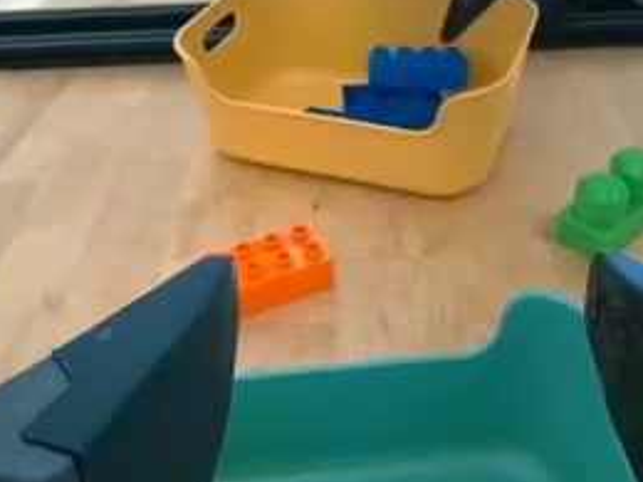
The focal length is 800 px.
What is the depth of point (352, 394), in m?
0.31
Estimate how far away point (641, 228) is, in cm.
42.9
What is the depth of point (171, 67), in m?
0.62
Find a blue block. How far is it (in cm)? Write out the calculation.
Pixel: (404, 67)
Opposite edges: (369, 69), (468, 69)
Span in pixels = 468 - 369 = 99 px
True span: about 6.3 cm
Depth = focal length * true span / span in pixels = 800 * 6.3 / 99 = 50.9 cm
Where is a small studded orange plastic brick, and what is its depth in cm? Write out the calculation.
Pixel: (283, 258)
Opposite edges: (270, 233), (291, 299)
Span in pixels = sqrt((291 - 270)^2 + (299 - 233)^2) = 69 px
True span: about 3.5 cm
Depth = focal length * true span / span in pixels = 800 * 3.5 / 69 = 40.6 cm
